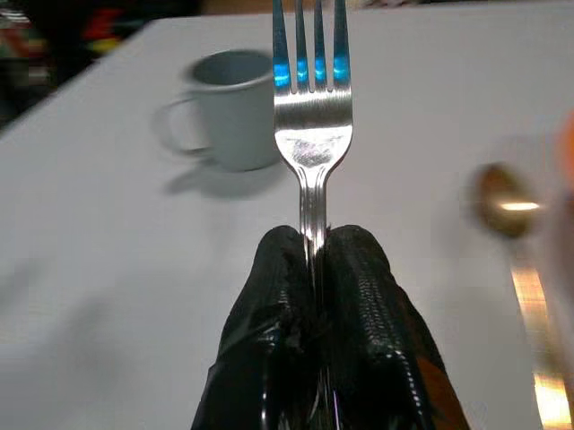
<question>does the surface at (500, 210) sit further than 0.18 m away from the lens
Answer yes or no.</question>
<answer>yes</answer>
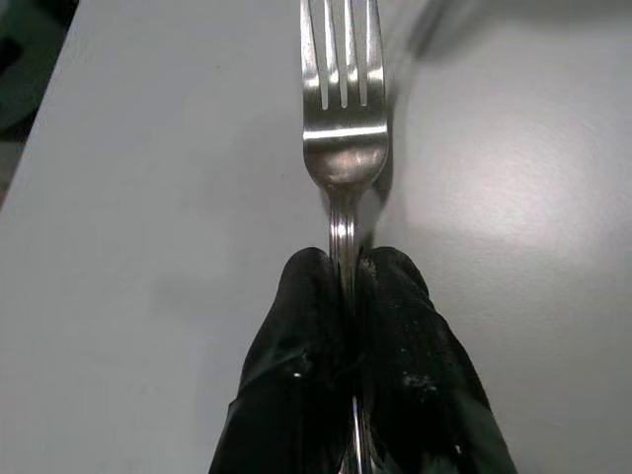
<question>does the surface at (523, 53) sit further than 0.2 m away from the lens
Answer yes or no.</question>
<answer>no</answer>
